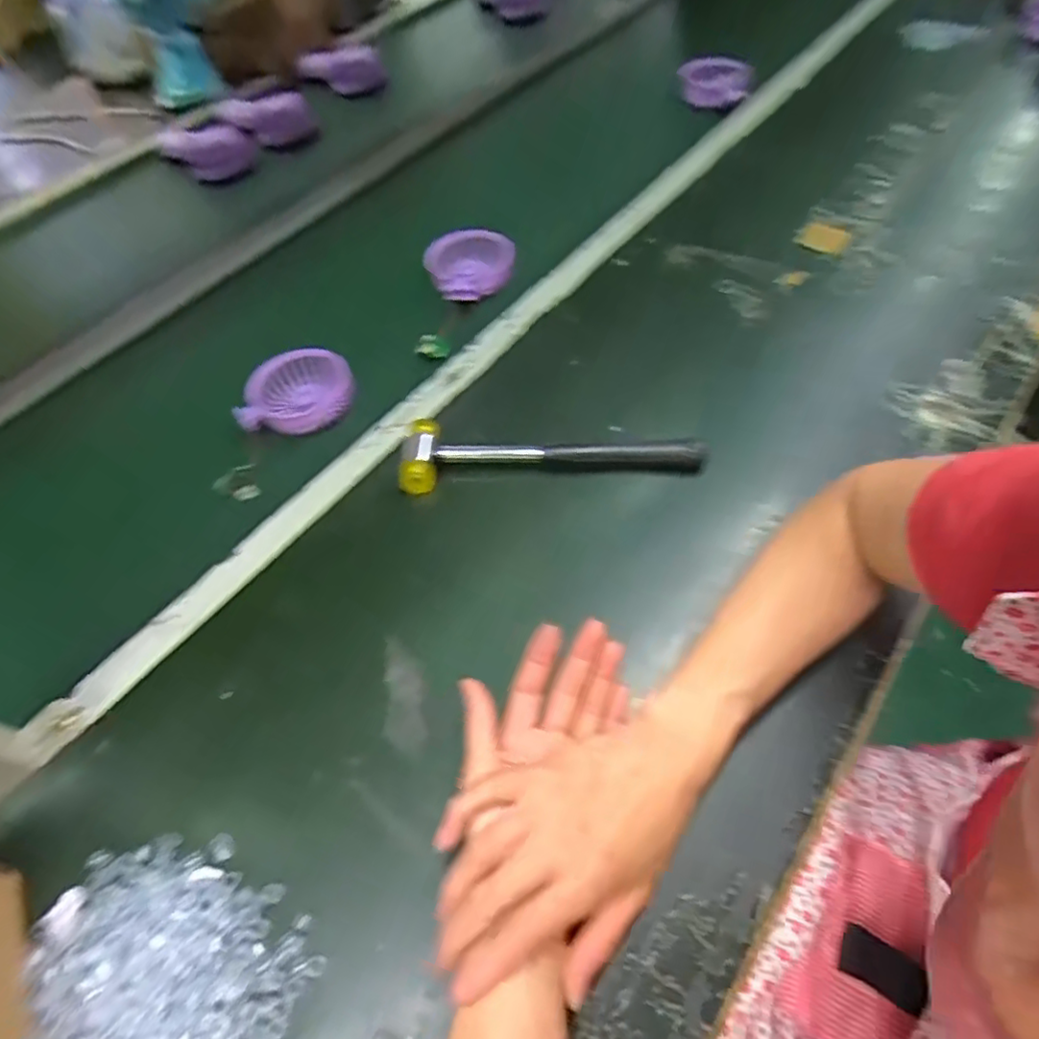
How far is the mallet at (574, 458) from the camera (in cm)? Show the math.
Opposite edges: (399, 456), (706, 456)
True span ≈ 25.1 cm
Span in the image = 706 - 399 = 307 px
Focal length ≈ 610 px
Distance = focal length * true span / span in the image = 610 * 25.1 / 307 = 49.9 cm
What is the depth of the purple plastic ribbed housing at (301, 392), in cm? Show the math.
Opposite edges: (243, 392), (354, 392)
True span ≈ 10.7 cm
Span in the image = 354 - 243 = 111 px
Distance = focal length * true span / span in the image = 610 * 10.7 / 111 = 58.8 cm
